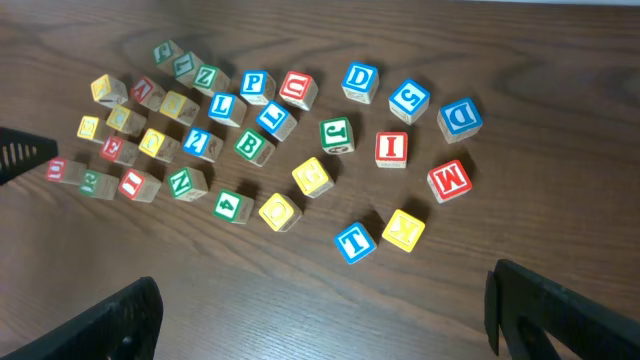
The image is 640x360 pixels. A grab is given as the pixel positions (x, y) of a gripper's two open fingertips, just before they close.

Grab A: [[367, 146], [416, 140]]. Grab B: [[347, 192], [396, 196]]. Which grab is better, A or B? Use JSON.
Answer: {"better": "A", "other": "misses"}

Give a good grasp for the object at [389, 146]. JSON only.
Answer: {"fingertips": [[367, 152], [417, 154]]}

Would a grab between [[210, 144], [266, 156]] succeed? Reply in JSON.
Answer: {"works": false, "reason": "finger_hits_object"}

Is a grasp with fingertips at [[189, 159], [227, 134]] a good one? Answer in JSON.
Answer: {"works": true}

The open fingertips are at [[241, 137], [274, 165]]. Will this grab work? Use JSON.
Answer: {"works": true}

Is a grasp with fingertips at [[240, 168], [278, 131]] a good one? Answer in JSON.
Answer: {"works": false, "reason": "blocked"}

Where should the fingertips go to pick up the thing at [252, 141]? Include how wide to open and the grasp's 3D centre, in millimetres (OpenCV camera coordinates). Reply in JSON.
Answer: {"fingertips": [[243, 128], [275, 173]], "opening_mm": 72, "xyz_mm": [-68, -33, 383]}

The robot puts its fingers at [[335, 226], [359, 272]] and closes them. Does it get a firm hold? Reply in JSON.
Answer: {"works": true}

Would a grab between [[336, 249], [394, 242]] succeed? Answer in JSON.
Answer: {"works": false, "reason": "blocked"}

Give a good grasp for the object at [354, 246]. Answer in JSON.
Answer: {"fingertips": [[335, 214], [375, 277]]}

